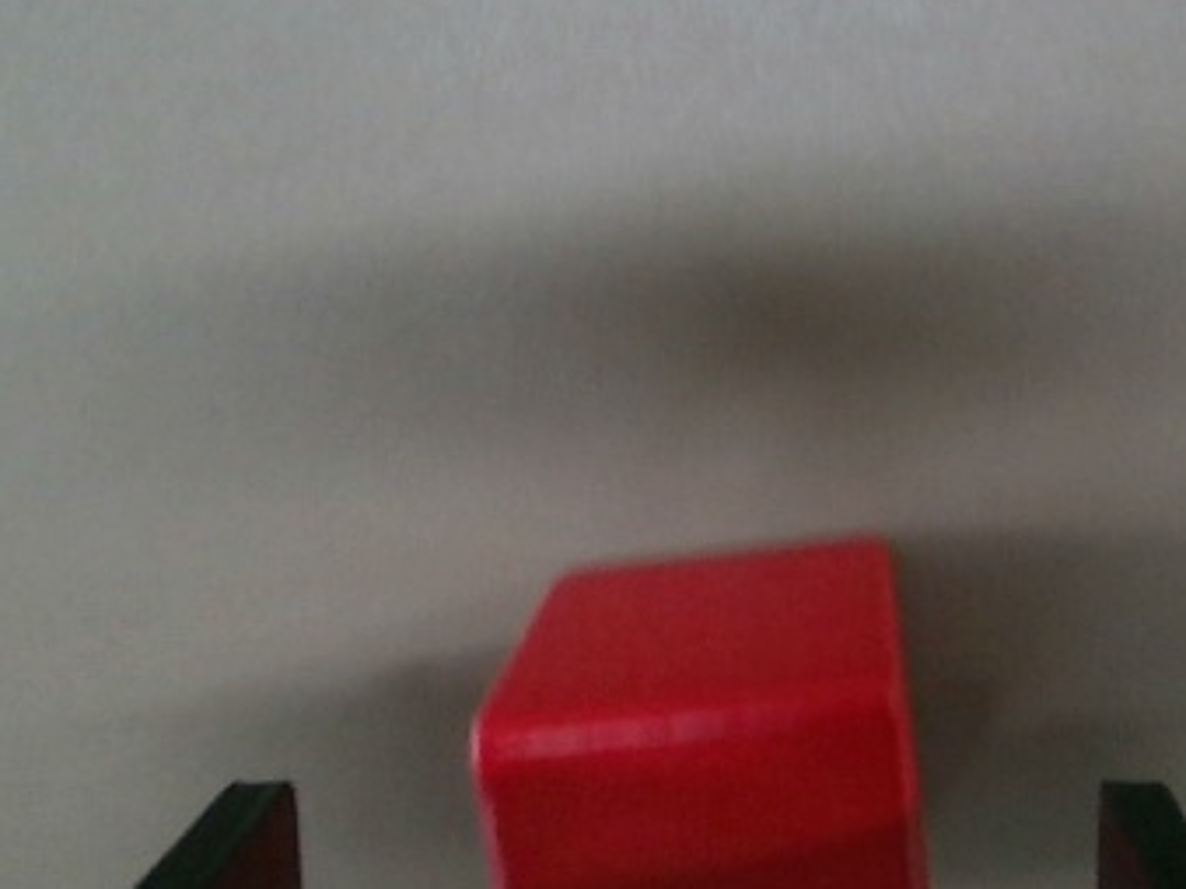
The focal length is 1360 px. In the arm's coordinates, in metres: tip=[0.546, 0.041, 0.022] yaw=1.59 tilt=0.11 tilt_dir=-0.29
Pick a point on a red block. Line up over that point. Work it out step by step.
Red block: pixel (708, 848)
Where the gripper would land: (702, 814)
Offset right in the picture: about 0.002 m
Offset up in the picture: about 0.004 m
Picture right, in the arm's axes = (cos(yaw), sin(yaw)) = (cos(1.59), sin(1.59)) = (-0.019, 1.000)
Picture up, in the arm's axes = (-sin(yaw), cos(yaw)) = (-1.000, -0.019)
Move = offset right * picture right + offset up * picture up = 0.002 * (-0.019, 1.000) + 0.004 * (-1.000, -0.019) = (-0.004, 0.002) m
New position = tip + move = (0.546, 0.041) + (-0.004, 0.002) = (0.542, 0.043) m
Length of the move = sqrt((-0.004)^2 + 0.002^2) = 0.004 m
Lined up already (within 0.02 m)? 0.004 < 0.02, so yes
